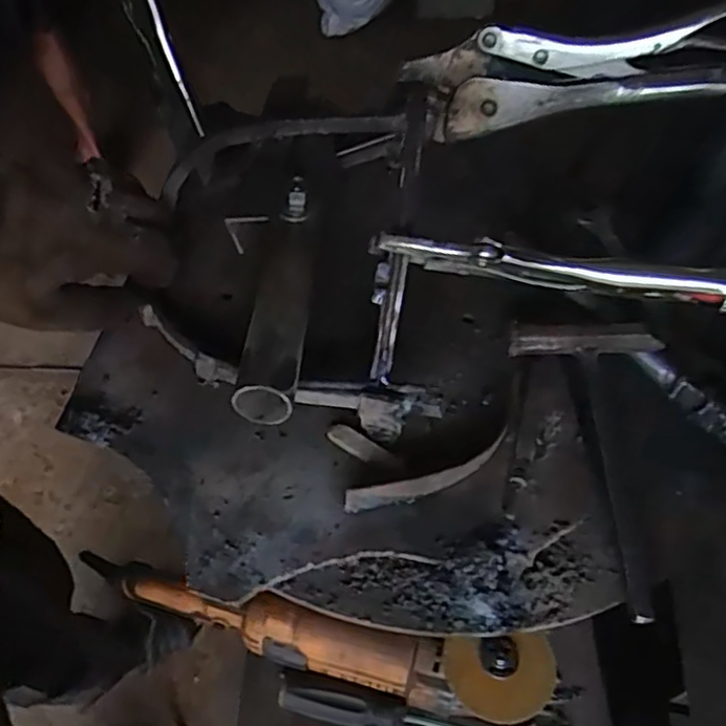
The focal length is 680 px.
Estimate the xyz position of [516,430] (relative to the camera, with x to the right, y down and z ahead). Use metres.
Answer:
(0.091, 0.040, 0.401)

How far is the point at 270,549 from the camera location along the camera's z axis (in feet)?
1.132

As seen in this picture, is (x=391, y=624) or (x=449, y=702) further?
(x=449, y=702)

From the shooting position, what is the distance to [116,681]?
1.082 meters

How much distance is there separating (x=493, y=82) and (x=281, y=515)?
10.85 inches

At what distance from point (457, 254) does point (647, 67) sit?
0.168m

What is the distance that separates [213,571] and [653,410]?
11.32 inches

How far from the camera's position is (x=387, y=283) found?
35.8 centimetres

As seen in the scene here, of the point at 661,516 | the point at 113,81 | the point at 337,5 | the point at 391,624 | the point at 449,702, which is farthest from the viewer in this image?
the point at 337,5

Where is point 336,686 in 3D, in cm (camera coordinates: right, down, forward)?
(-2.3, 27.7, 58.2)

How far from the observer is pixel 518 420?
0.406m

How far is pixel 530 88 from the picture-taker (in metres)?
0.399

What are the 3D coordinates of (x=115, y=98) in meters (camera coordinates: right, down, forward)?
(-0.565, -0.606, 1.554)

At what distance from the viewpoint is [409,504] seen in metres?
0.368

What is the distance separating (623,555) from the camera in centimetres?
37.7

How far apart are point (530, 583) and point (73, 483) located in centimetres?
115.1

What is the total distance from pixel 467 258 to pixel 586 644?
0.446m

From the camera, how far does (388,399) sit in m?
0.369

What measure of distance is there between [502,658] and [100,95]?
4.901ft

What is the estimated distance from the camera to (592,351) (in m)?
0.428

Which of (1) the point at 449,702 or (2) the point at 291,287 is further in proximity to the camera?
(1) the point at 449,702

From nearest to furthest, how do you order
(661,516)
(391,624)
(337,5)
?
(391,624) < (661,516) < (337,5)

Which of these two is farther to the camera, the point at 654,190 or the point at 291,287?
the point at 654,190
